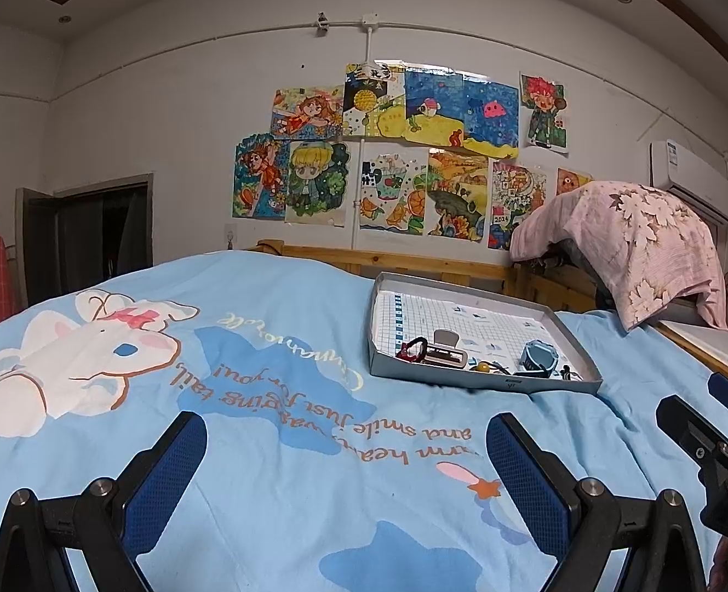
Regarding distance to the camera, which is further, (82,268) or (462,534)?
(82,268)

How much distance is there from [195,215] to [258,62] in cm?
76.5

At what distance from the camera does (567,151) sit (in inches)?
46.93

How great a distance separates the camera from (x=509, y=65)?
3.698ft

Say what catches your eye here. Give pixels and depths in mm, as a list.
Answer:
- light blue bedsheet [270,485]: 182 mm

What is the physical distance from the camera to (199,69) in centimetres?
120.6

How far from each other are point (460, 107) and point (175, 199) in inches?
51.66

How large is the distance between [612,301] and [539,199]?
2.473 ft

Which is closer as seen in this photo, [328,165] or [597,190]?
[597,190]

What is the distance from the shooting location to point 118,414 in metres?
0.18

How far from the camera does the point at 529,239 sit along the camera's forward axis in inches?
43.48

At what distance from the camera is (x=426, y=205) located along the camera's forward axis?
129.6cm

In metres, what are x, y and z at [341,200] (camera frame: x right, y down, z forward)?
(-0.087, -0.382, 1.314)

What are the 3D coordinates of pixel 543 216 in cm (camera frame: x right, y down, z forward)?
(60.7, -27.7, 100.9)

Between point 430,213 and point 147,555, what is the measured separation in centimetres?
133.5

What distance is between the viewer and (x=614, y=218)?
0.63 meters

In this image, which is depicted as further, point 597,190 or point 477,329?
point 597,190

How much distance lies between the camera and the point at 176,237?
1393mm
